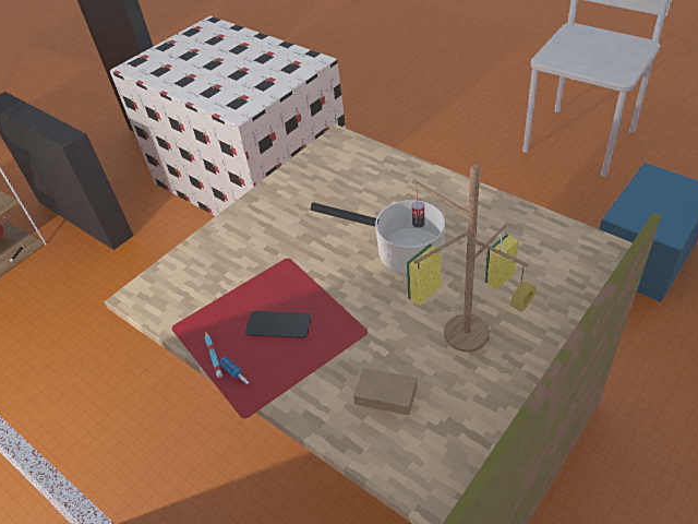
Depth to the pot at pixel column 397, row 230, please. -> 1.71 m
I'd like the distance from the camera to the box at pixel column 385, row 391. -> 1.34 m
Has the phone at pixel column 278, row 324 got more than 4 m of space between it and the camera? -> nope
Do you think pixel column 387, row 155 or the sponge at pixel column 501, row 264 is closer to the camera? -> the sponge at pixel column 501, row 264
What is the distance between the camera and pixel column 405, row 215? -> 1.68 m
What is the Euclidean distance between the pot at pixel column 397, row 230 and the sponge at pixel column 501, row 264? -> 0.38 m
Depth of pixel column 304, row 328 from the viewer? -> 1.51 m
Less than 0.6 m from the camera: is that where pixel column 492, row 476 is? -> nope
